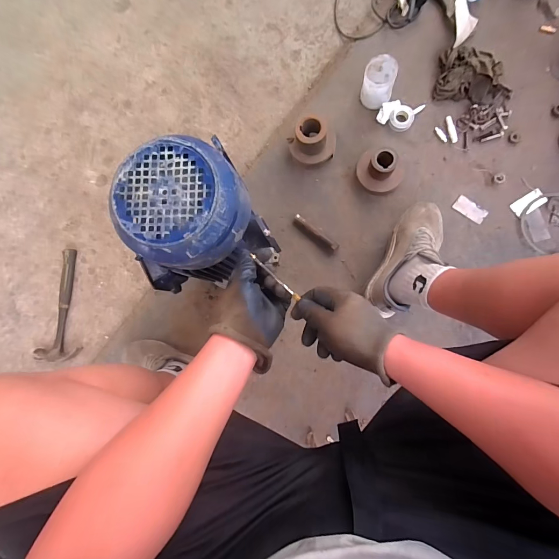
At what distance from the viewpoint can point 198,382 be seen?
14.28 inches

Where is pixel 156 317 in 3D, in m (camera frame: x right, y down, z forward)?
(-0.347, 0.109, 0.907)

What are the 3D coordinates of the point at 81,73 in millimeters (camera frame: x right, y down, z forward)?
(-637, -661, 1031)

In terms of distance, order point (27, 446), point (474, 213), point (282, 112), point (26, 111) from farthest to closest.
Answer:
point (26, 111)
point (282, 112)
point (474, 213)
point (27, 446)

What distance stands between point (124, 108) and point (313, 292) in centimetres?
94.3

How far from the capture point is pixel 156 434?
32.0cm

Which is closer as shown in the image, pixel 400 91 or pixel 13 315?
pixel 400 91

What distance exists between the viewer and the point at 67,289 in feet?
3.108

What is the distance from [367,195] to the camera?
867mm

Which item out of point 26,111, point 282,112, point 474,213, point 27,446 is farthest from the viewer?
point 26,111

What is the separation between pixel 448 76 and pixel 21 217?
1302mm

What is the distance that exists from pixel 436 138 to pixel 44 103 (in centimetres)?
120.3

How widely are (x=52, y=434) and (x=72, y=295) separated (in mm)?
743

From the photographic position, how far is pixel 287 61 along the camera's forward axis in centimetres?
94.8

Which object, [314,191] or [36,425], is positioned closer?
[36,425]

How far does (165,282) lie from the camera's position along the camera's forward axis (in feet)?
2.098

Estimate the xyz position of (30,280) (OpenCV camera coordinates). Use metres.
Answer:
(-0.768, 0.002, 0.992)

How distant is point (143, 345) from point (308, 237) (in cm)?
52.5

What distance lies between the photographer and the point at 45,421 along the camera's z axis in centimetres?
33.1

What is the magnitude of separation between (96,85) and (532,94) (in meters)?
1.266

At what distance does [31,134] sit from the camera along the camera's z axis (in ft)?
3.398

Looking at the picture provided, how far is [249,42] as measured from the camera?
38.32 inches

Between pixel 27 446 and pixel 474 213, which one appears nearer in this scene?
pixel 27 446
